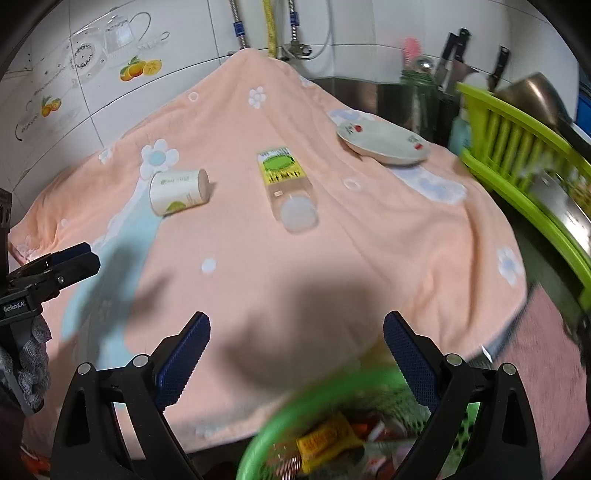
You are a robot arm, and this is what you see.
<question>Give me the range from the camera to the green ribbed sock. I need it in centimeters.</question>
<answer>can't see any green ribbed sock</answer>
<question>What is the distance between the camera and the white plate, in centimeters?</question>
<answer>39</answer>
